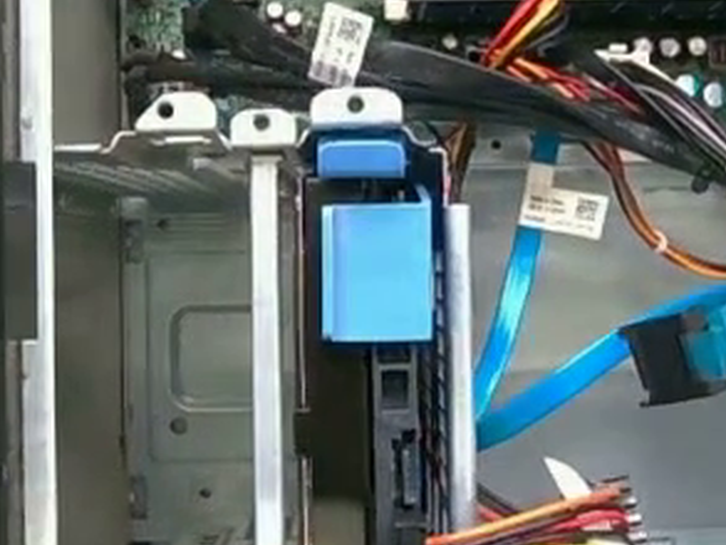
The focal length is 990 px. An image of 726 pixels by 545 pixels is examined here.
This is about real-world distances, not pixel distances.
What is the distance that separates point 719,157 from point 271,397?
0.146 m

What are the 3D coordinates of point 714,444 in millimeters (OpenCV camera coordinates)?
(123, 60, 347)

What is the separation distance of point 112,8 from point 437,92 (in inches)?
4.83

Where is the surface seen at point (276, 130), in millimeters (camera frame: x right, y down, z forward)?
(-16, -27, 185)

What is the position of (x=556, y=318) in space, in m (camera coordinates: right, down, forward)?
(0.067, 0.016, 0.345)

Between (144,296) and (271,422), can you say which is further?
(144,296)

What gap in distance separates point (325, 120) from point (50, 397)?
0.232 feet

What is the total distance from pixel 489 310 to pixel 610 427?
5.9cm

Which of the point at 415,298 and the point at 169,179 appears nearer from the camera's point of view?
the point at 415,298

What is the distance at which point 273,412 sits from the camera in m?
0.190

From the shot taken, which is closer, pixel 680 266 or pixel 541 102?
pixel 541 102

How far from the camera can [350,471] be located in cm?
19.3

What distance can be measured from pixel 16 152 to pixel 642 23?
22.2 centimetres

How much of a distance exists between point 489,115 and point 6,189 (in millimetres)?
135

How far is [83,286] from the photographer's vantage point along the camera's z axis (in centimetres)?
28.7

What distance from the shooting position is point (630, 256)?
0.344 metres

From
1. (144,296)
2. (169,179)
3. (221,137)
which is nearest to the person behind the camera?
(221,137)

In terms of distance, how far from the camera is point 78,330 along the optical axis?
283 millimetres

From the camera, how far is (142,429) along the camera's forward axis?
339 millimetres

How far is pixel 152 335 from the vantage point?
34.0 cm

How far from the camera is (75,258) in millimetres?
281

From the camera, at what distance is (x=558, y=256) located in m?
0.344

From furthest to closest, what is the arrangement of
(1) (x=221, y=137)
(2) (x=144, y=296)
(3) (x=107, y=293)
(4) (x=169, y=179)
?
1. (2) (x=144, y=296)
2. (3) (x=107, y=293)
3. (4) (x=169, y=179)
4. (1) (x=221, y=137)
